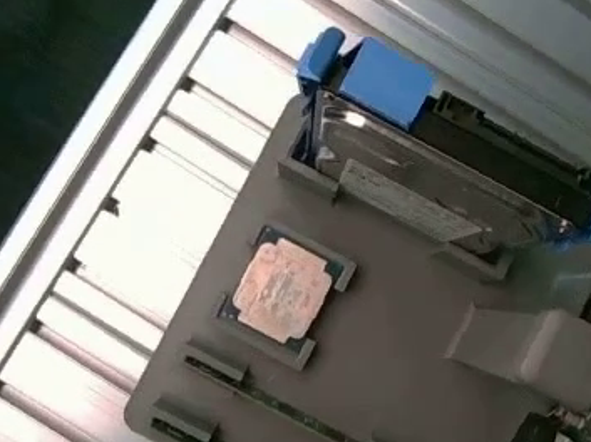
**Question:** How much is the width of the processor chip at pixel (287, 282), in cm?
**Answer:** 4.4 centimetres.

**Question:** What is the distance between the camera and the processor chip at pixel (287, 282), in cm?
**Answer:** 34.7 centimetres.

